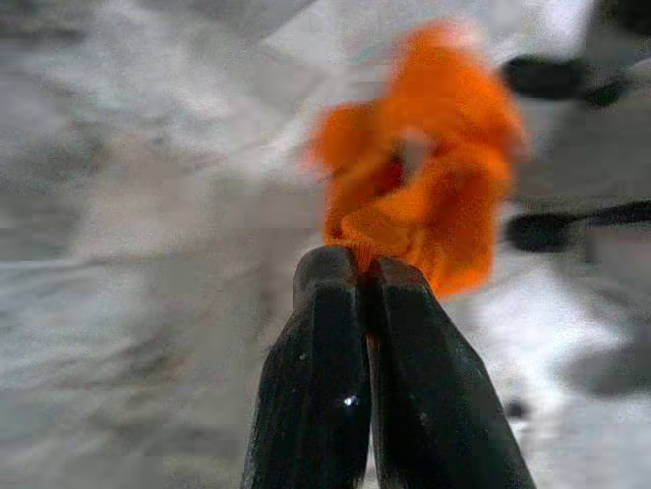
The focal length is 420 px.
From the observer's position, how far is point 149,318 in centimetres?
85.6

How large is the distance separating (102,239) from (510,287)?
807 millimetres

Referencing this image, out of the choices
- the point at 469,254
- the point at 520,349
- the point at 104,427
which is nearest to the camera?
the point at 469,254

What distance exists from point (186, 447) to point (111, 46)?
0.84 meters

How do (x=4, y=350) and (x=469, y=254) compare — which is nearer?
(x=469, y=254)

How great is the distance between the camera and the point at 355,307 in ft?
0.23

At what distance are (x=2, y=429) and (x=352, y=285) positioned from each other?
48.50 inches

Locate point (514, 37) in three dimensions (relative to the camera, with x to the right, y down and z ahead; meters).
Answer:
(0.306, -0.338, 0.662)

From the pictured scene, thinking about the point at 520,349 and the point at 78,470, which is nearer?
the point at 520,349

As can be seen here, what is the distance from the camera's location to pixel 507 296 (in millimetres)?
690

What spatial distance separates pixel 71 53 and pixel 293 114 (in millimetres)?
498

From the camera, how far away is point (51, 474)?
3.076ft

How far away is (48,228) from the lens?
2.893 ft

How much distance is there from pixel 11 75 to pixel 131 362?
661 mm

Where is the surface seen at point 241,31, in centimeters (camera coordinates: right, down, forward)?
(-16.2, -40.2, 76.8)

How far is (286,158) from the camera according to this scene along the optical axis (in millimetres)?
764

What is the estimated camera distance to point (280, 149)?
0.76 m

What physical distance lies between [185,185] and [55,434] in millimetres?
650

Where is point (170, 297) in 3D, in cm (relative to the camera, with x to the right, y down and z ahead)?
(-32.5, 11.2, 84.5)

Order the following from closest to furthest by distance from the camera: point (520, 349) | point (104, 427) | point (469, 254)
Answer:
point (469, 254) < point (520, 349) < point (104, 427)

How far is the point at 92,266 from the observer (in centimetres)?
86.8

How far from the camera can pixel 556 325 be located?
678 mm
